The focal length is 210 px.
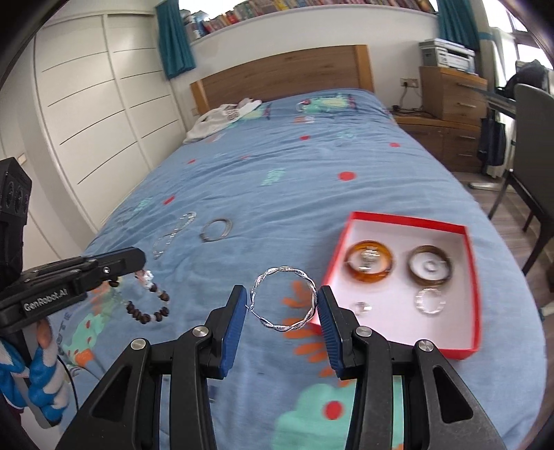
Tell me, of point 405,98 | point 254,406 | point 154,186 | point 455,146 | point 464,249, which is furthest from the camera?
point 405,98

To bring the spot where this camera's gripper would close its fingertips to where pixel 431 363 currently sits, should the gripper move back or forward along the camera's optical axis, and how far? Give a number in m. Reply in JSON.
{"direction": "back", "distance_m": 0.077}

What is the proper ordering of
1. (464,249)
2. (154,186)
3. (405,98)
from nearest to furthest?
1. (464,249)
2. (154,186)
3. (405,98)

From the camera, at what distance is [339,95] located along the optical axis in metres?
1.147

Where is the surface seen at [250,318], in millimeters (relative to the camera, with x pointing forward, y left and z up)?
(273, 43, -112)

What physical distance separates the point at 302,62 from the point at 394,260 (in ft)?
5.643

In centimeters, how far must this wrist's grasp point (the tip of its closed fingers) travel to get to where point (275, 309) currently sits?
16.3

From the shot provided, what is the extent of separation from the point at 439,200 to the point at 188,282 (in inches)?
20.65

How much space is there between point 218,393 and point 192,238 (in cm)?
32.9

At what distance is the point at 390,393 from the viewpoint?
0.045 m

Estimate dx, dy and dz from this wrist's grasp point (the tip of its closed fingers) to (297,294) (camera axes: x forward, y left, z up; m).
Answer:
(0.160, -0.020, -0.045)

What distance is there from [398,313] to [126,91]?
2026 millimetres

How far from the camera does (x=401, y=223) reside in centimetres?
30.8

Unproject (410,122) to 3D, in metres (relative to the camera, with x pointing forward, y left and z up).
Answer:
(1.154, -0.909, 0.810)

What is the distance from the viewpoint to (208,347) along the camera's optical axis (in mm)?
72

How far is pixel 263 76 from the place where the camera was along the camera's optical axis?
139.8cm

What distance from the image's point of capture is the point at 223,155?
83.8cm

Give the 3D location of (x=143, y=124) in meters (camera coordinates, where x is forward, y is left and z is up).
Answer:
(1.312, 1.140, 0.927)

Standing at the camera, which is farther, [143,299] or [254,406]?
[143,299]

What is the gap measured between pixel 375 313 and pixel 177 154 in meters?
1.406

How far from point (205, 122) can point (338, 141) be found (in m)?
1.161

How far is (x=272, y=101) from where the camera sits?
134.2 cm

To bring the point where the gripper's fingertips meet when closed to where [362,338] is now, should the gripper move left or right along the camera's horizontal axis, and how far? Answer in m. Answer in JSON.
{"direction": "right", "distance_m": 0.030}

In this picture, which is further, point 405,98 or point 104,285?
point 405,98

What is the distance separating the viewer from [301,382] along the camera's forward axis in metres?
0.203

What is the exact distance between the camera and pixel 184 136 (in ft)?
6.172

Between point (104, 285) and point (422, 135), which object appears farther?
point (422, 135)
